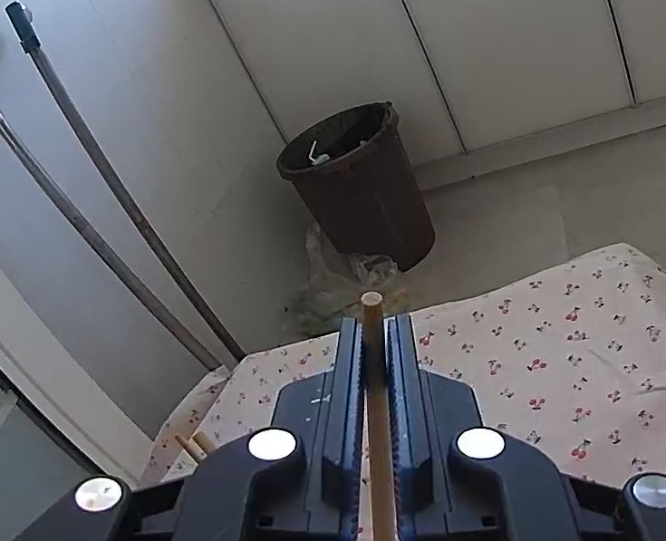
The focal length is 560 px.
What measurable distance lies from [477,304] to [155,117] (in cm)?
66.4

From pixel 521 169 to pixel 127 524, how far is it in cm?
126.9

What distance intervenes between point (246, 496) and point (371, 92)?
1182 millimetres

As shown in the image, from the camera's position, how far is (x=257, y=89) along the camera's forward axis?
1.238m

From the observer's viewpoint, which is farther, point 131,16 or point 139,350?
point 131,16

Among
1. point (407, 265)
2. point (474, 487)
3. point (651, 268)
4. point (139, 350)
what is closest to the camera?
point (474, 487)

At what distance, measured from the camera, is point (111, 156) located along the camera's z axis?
829 millimetres

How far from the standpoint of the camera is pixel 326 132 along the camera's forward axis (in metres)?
1.164

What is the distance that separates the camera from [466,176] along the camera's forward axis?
4.157 feet

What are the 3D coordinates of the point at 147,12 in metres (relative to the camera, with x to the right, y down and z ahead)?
(-0.364, -0.479, 0.942)

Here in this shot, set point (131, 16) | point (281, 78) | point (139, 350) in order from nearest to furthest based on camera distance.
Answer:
point (139, 350), point (131, 16), point (281, 78)

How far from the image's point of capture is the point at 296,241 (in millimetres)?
1264

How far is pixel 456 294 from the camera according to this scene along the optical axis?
1026mm

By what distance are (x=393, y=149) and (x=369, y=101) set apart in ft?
0.726

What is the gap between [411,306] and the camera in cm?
106.1

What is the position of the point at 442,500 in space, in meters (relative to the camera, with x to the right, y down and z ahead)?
(0.015, 0.034, 0.075)

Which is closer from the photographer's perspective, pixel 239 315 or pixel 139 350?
pixel 139 350

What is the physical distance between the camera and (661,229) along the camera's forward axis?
86.9cm

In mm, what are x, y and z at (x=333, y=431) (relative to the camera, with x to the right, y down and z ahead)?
(0, 27, 90)

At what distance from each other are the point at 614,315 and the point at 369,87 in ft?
2.788

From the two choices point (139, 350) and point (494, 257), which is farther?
point (494, 257)

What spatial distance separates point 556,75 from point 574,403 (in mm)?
851

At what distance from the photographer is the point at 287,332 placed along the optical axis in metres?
1.137
